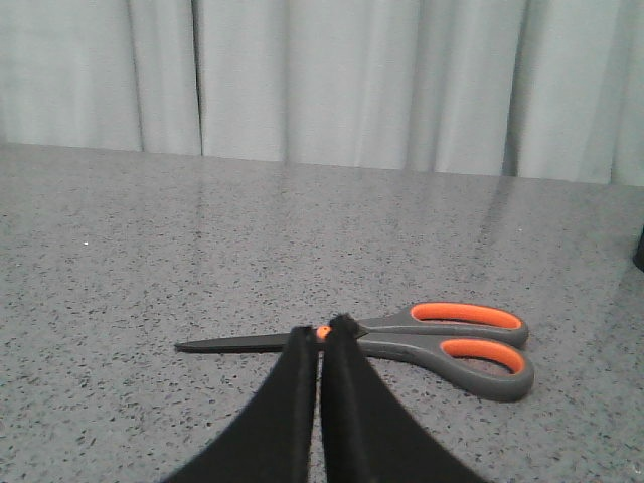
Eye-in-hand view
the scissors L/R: Right.
